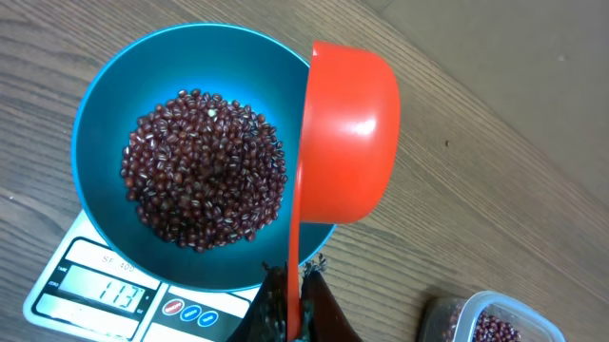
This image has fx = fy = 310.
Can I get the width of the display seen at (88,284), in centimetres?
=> around 1.8 centimetres
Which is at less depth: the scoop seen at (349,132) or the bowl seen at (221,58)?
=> the scoop
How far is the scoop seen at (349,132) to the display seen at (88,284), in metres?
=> around 0.225 metres
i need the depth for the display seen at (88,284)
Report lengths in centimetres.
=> around 21.6 centimetres
